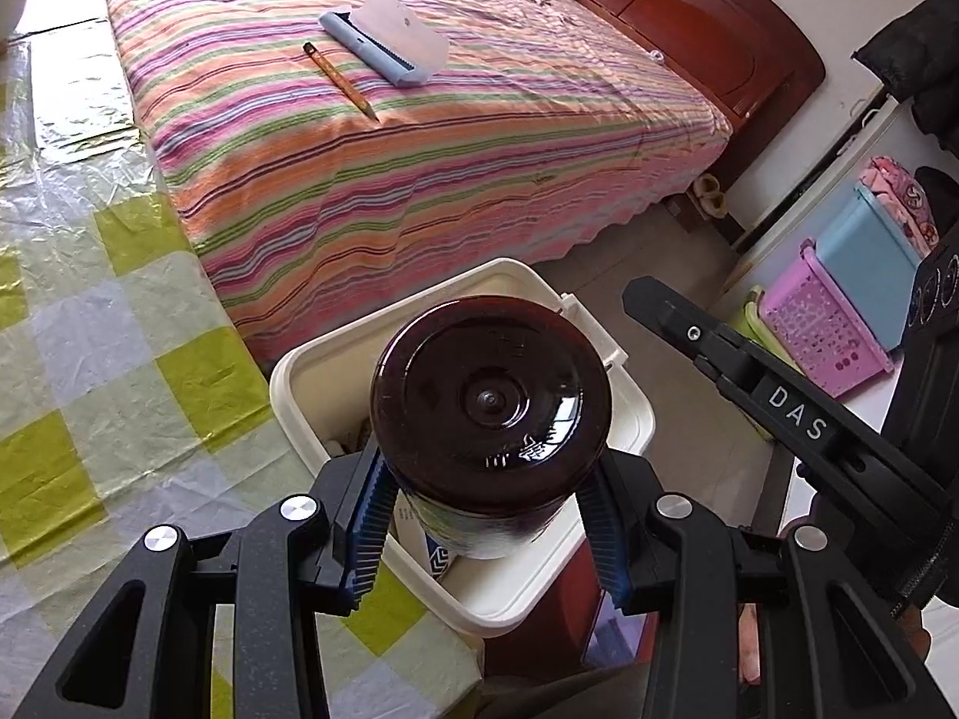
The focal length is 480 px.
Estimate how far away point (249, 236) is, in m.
0.314
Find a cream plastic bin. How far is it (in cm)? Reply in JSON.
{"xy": [320, 384], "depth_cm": 23.2}
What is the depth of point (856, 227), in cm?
85.9
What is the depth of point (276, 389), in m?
0.203
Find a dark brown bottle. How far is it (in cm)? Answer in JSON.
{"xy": [490, 402], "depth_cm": 9.2}
